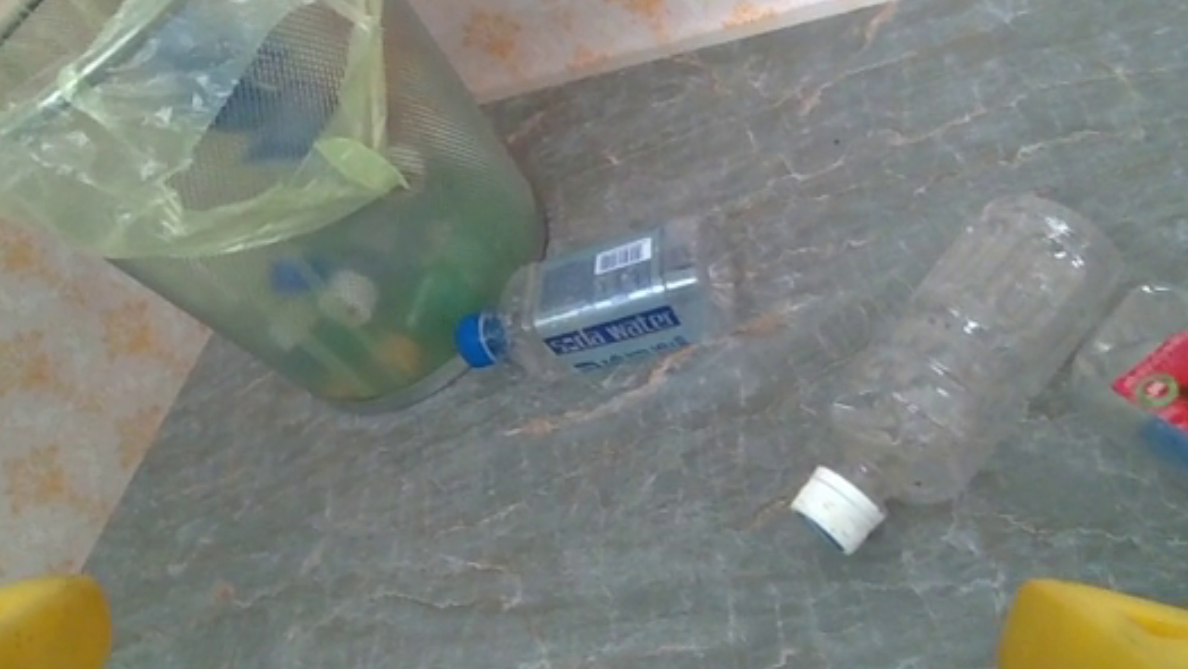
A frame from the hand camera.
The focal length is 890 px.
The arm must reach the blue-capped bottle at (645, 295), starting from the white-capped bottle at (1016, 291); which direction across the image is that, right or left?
left

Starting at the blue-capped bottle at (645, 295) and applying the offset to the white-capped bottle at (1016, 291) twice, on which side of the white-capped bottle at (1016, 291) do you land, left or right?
right

